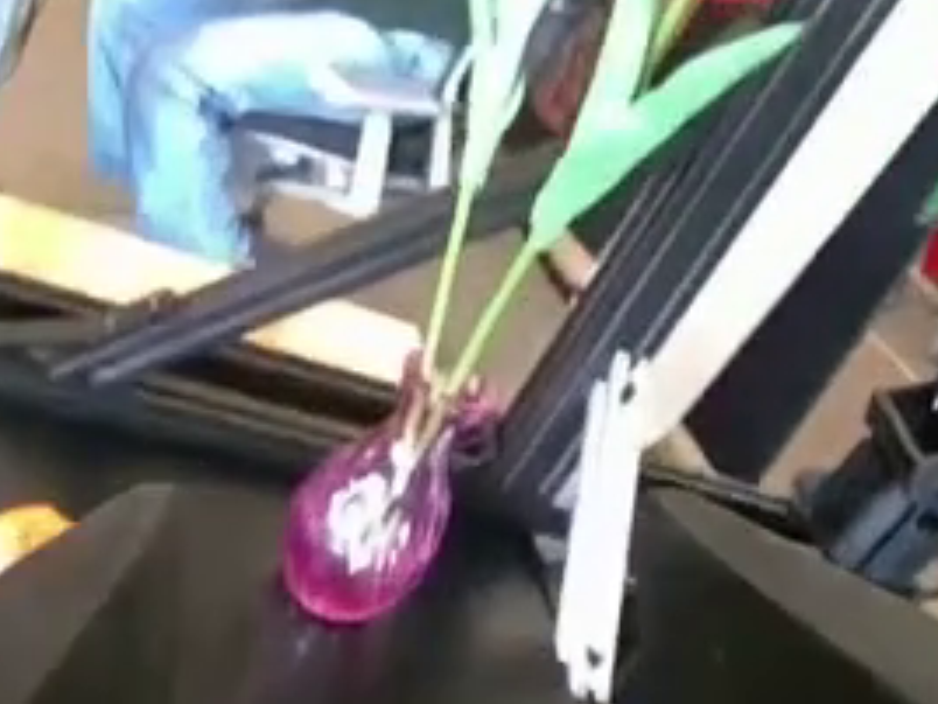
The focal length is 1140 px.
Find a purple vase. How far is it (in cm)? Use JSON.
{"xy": [369, 509], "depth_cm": 42.6}
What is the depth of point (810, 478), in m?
0.697
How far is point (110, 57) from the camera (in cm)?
203.7
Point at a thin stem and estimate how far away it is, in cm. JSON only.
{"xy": [463, 376], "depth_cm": 41.0}
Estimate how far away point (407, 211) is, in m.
0.471
